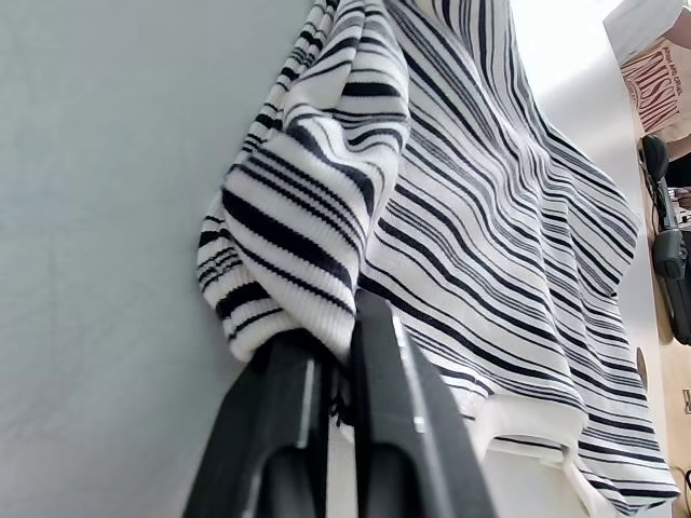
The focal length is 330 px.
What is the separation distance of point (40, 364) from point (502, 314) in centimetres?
16.2

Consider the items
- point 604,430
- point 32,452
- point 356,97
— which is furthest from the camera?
point 604,430

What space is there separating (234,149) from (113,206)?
1.40 inches

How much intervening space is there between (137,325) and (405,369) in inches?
2.45

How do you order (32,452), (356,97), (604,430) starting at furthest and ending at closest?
(604,430), (356,97), (32,452)

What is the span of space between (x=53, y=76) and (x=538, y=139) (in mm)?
270

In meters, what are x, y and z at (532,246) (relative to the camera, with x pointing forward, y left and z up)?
(0.187, -0.107, 0.018)

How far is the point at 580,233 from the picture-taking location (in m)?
0.24

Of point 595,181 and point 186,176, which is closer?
point 186,176

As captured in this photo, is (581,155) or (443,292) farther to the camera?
(581,155)

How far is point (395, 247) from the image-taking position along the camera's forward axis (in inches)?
4.78

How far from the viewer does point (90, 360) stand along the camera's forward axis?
7.2 centimetres

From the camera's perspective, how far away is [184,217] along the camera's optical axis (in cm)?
8.4

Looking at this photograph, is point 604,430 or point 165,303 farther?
point 604,430

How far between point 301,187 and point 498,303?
0.387 ft

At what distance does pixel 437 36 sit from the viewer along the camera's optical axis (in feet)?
0.52

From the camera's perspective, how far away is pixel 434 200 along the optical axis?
0.14 metres

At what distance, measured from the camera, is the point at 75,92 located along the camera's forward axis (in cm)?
7.9

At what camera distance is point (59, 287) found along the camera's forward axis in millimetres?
71

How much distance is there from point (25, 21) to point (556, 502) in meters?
0.27

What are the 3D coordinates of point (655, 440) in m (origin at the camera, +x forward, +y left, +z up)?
(0.219, -0.212, -0.110)

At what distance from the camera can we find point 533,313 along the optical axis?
0.17 m

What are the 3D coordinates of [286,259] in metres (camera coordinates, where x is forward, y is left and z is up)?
(0.072, 0.013, 0.004)
